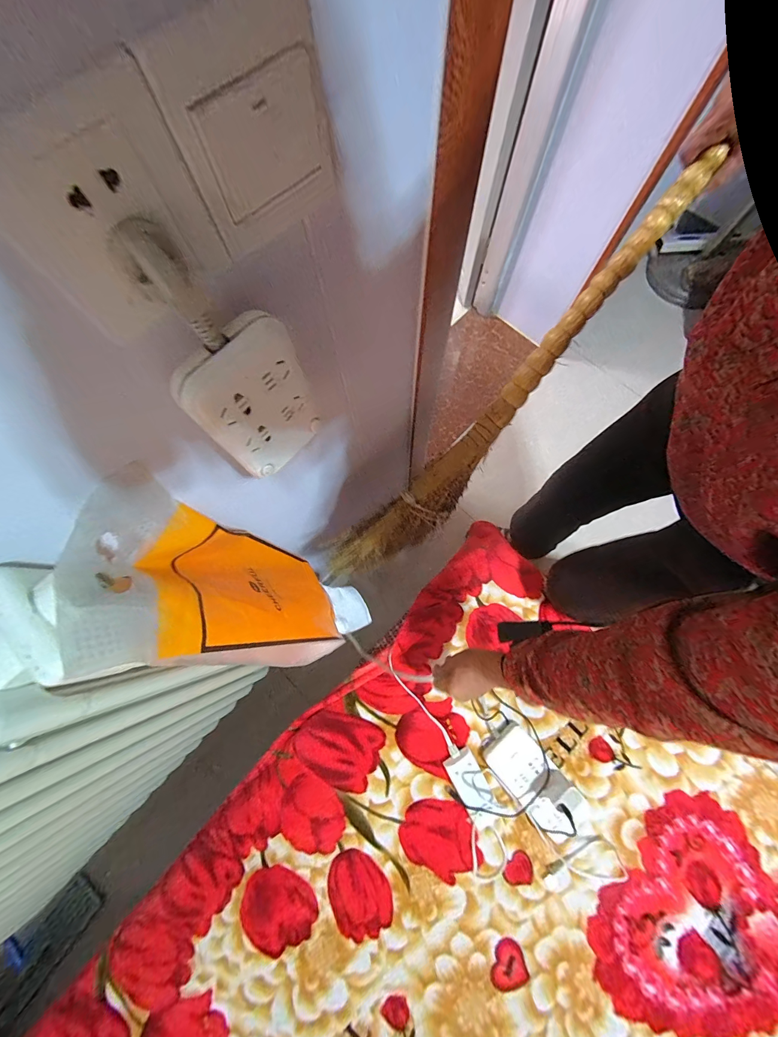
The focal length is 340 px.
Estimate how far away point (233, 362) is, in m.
0.226
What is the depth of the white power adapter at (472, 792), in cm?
64.2
